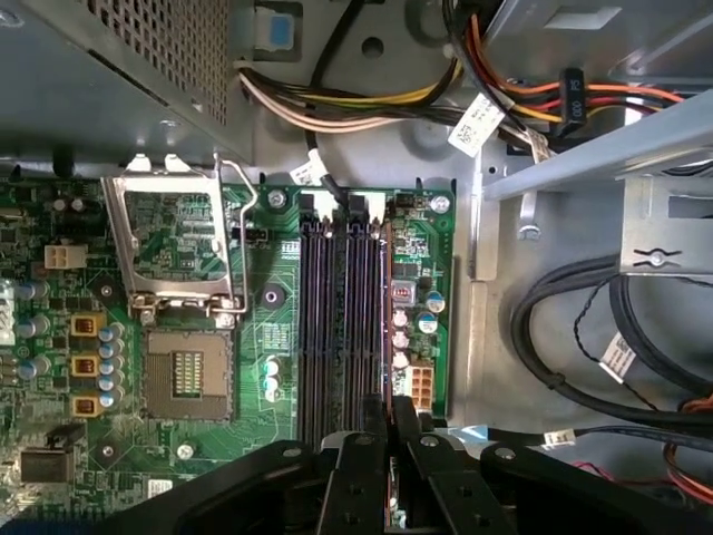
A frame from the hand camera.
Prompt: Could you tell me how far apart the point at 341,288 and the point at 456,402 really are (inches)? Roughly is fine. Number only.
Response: 3

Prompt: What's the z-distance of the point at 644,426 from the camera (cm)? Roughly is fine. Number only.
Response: 20

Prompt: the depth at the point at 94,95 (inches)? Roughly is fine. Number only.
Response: 4

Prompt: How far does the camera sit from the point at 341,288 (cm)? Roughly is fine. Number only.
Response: 19

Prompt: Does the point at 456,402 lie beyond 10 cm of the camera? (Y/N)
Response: Y

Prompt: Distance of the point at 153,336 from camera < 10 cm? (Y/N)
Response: N

